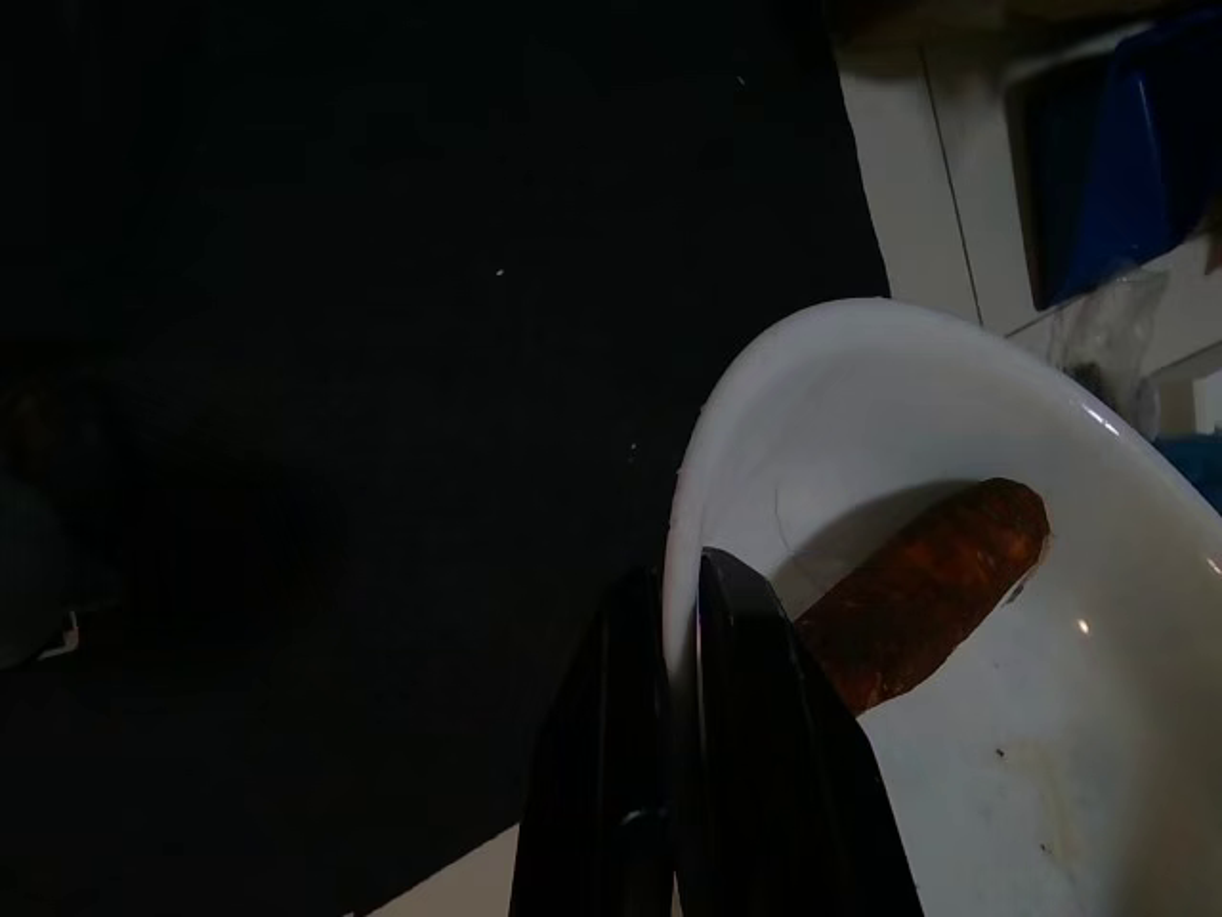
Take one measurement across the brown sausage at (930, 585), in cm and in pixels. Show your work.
Physical span ≈ 2.2 cm
Endpoints: (890, 538), (971, 634)
Span in pixels = √((971 - 890)² + (634 - 538)²) = 126 px
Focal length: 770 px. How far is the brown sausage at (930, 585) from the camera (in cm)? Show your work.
Distance from the camera = focal length × physical span / span in pixels = 770 × 2.2 / 126 = 13.4 cm
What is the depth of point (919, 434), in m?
0.157
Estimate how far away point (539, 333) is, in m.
0.615
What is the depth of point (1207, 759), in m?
0.152
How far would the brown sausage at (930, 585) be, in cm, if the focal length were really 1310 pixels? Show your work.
Distance from the camera = focal length × physical span / span in pixels = 1310 × 2.2 / 126 = 22.9 cm
